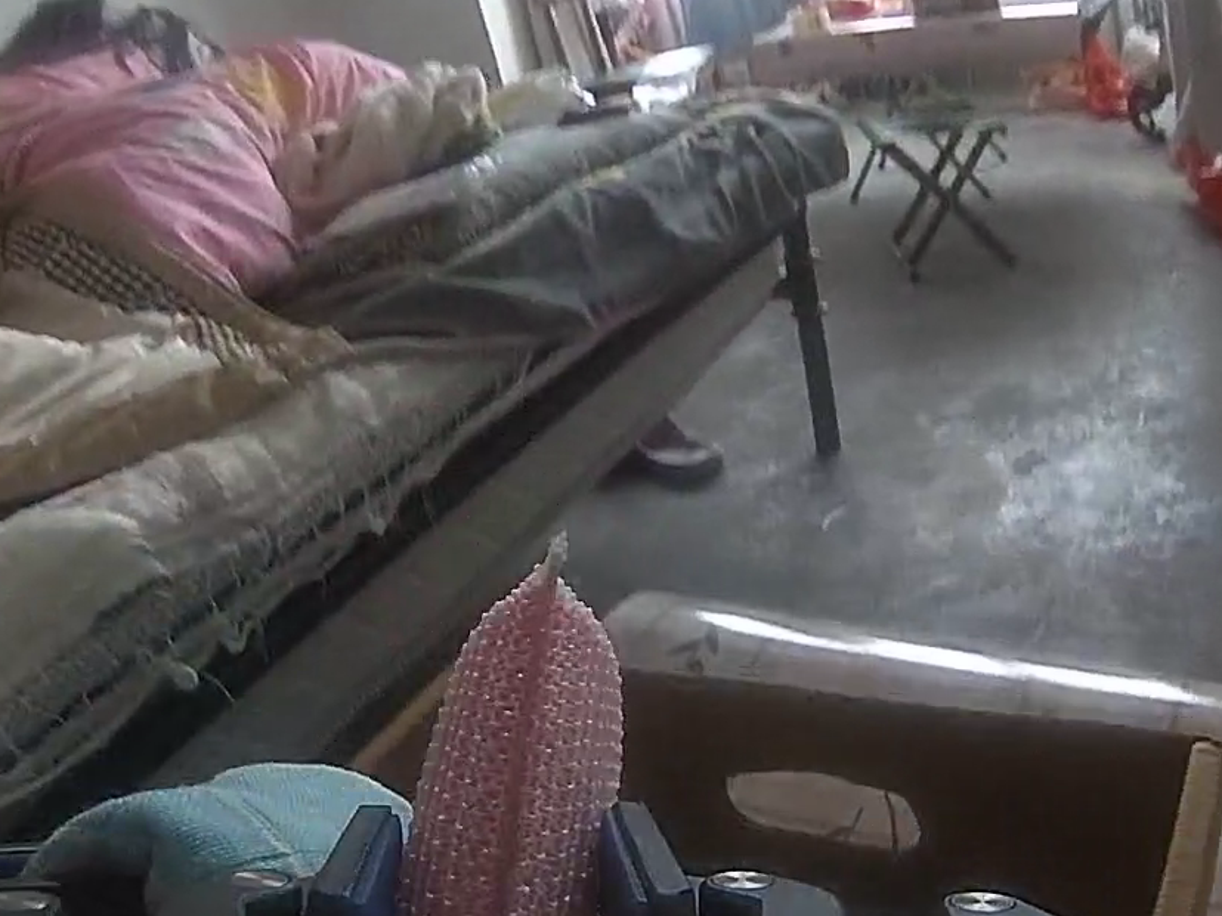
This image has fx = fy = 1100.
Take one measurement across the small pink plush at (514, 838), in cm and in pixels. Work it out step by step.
Real size ≈ 2.1 cm
Endpoints: (412, 827), (597, 848)
Apparent size = √((597 − 412)² + (848 − 827)²) = 186 px
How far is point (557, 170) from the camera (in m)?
0.970
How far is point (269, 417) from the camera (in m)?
0.699
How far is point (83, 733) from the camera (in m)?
0.577
